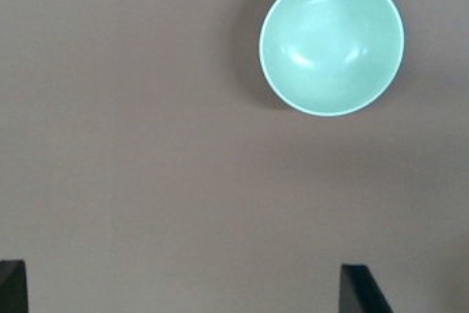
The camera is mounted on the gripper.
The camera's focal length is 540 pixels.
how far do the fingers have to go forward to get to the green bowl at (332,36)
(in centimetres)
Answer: 38.7
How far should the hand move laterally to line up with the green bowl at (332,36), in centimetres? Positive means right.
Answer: 12.5
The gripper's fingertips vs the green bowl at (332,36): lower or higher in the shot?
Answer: lower
